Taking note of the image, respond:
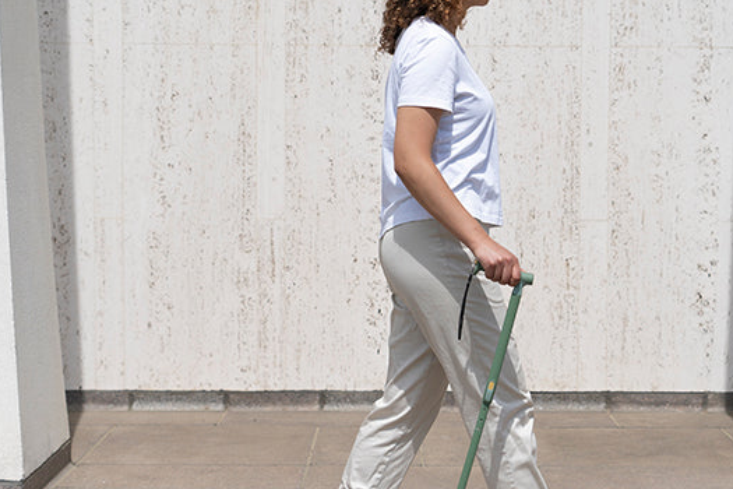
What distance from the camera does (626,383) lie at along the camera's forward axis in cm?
680

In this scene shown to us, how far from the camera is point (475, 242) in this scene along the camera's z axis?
3.46m

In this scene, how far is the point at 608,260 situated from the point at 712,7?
1.55 m

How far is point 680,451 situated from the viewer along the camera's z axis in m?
5.88

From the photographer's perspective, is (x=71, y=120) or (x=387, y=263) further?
(x=71, y=120)

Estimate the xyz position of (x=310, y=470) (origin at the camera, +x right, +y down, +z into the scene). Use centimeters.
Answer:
(-26, 107, 558)

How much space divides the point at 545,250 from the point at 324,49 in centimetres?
171

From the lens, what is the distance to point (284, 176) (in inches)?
267

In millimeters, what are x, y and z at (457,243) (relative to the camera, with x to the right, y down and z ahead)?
(286, -2, 3695)

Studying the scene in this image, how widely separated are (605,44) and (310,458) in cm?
287

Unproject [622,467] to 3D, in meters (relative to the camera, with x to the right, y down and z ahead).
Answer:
(1.23, 1.07, 5.59)

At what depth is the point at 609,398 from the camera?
6800 millimetres

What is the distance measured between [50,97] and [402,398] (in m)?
3.73

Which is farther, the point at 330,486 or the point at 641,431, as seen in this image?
the point at 641,431

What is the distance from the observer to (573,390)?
681 centimetres

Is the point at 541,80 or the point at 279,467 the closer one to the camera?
the point at 279,467

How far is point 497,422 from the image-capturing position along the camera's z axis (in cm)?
368

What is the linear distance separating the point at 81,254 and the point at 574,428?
9.74ft

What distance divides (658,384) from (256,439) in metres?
2.36

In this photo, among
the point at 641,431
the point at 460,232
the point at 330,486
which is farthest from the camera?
the point at 641,431

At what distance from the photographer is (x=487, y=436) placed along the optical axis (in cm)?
370

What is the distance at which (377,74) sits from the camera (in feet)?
22.0

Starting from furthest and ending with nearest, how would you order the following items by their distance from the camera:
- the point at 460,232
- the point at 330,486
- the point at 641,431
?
the point at 641,431 > the point at 330,486 > the point at 460,232
